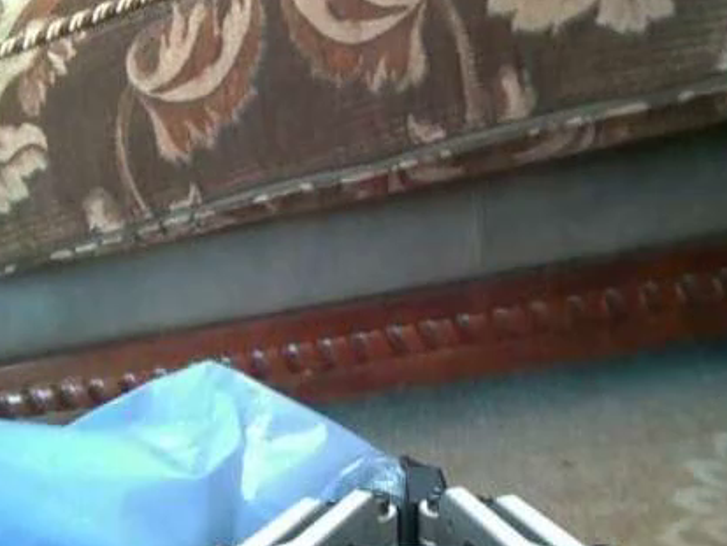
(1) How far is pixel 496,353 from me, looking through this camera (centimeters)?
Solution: 63.3
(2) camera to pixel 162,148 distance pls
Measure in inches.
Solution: 21.0
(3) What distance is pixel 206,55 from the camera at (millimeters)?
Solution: 522
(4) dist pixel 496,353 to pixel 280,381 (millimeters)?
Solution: 245
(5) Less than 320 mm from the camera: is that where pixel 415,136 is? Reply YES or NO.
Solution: NO
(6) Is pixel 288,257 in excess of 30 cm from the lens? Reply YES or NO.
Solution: YES
